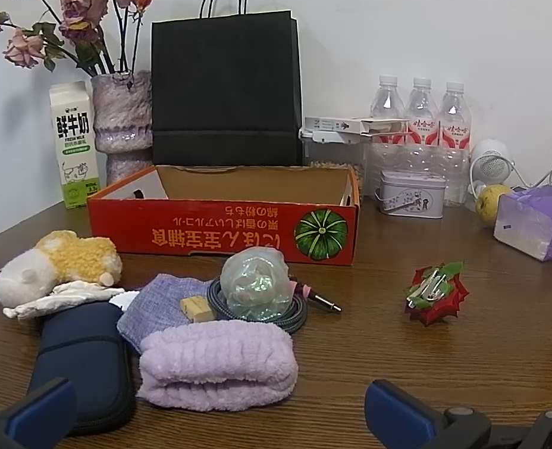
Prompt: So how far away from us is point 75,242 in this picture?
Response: Roughly 0.417 metres.

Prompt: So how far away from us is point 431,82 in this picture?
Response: Roughly 0.753 metres.

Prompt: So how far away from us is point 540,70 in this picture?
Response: Roughly 0.703 metres.

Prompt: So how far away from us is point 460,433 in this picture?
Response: Roughly 0.076 metres.

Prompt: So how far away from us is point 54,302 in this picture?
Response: Roughly 0.326 metres.

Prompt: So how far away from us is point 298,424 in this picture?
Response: Roughly 0.256 metres.

